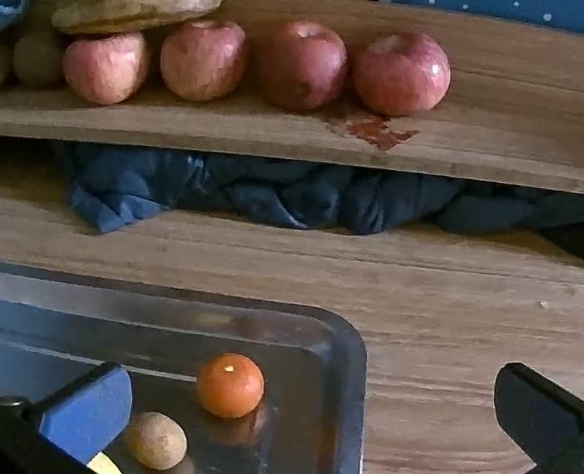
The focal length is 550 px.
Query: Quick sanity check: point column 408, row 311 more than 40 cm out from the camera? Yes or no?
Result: no
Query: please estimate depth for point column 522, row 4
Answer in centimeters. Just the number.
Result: 39.0
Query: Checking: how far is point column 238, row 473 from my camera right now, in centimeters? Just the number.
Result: 25.0
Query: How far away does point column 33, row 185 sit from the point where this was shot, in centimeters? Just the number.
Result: 43.8
